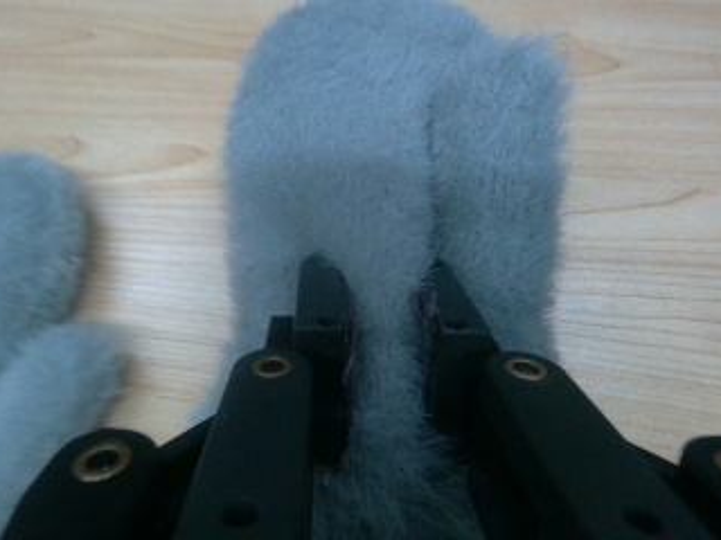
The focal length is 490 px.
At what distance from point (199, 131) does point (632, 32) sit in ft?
0.63

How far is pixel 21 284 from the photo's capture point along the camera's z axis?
0.456 feet

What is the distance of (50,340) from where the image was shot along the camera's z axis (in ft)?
0.44

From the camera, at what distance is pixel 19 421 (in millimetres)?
121

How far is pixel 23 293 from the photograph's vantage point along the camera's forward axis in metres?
0.14

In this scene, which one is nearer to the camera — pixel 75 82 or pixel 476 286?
pixel 476 286

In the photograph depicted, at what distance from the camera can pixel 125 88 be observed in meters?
0.20

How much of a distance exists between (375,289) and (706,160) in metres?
0.17

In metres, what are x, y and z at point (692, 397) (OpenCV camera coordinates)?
(0.099, 0.038, 0.154)

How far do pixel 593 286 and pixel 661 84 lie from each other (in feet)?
0.33

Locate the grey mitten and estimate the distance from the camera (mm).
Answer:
(384,169), 100 mm

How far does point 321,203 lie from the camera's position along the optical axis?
9.9 cm

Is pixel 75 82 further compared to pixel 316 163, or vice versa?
pixel 75 82

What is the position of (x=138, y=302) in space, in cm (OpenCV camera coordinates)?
(-7.5, 1.1, 16.1)

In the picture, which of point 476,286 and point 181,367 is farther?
point 181,367

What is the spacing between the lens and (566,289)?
16.8cm

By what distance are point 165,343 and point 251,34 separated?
14.5cm

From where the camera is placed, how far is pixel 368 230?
9.6 cm
